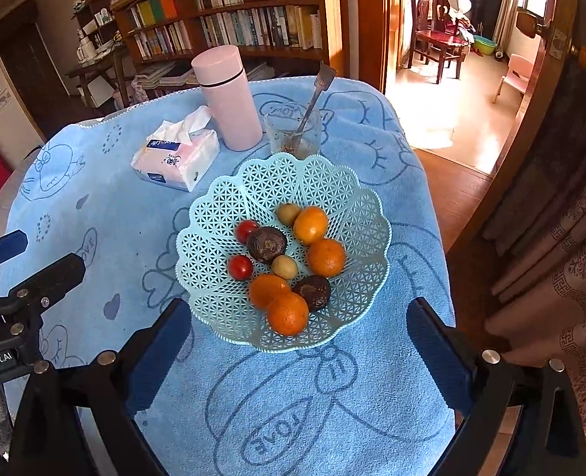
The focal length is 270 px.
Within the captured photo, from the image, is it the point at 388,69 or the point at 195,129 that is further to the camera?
the point at 388,69

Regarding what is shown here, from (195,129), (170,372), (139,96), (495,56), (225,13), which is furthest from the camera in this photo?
(495,56)

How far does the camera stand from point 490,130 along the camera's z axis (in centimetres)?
147.5

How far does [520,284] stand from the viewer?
67.1 cm

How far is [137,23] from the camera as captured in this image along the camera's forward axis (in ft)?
3.984

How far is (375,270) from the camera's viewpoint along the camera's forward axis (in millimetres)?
240

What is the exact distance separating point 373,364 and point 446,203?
3.871 feet

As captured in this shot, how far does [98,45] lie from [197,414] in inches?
108.30

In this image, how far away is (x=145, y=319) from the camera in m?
0.282

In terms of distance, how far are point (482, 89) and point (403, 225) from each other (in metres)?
2.645

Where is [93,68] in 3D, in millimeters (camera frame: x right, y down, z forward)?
(-1524, -1259, 1310)

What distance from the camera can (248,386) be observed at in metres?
0.236

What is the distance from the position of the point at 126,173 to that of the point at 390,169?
43.7cm

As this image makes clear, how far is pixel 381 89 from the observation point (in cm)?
116.0

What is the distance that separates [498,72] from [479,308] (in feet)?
9.933

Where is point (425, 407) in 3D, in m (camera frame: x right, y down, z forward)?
(0.113, 0.149, 0.179)

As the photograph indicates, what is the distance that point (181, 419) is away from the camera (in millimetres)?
220

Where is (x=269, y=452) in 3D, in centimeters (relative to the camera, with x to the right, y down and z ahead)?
(-2.3, 20.7, 19.8)

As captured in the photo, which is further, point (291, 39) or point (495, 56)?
point (495, 56)

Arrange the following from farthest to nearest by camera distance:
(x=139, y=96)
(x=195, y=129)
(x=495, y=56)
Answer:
(x=495, y=56), (x=139, y=96), (x=195, y=129)

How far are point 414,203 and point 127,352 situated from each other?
0.303m

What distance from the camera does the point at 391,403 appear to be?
195 mm
